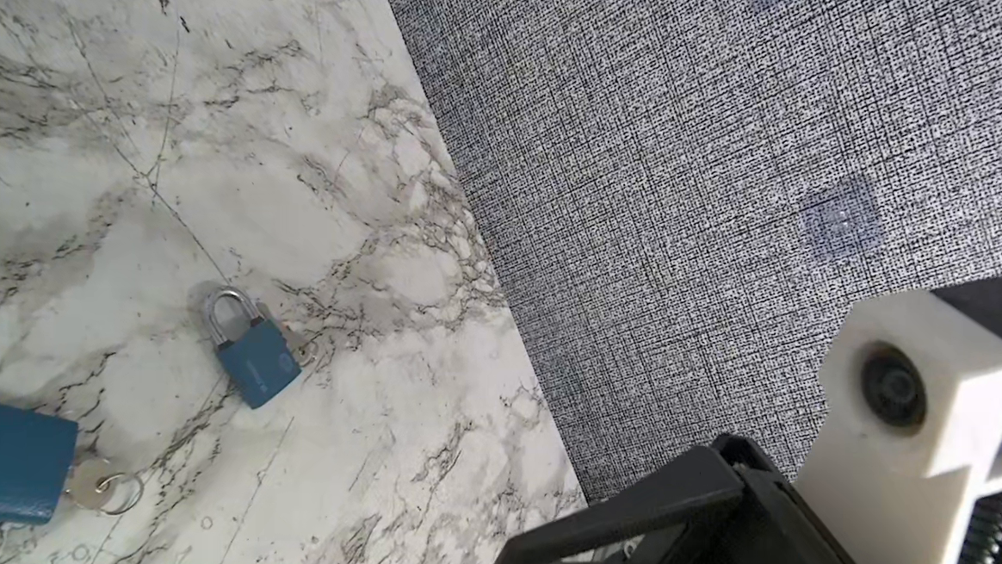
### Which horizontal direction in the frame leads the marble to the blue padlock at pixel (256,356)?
Right.

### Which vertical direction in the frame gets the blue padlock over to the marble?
Up.

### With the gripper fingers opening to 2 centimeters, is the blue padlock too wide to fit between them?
Yes.

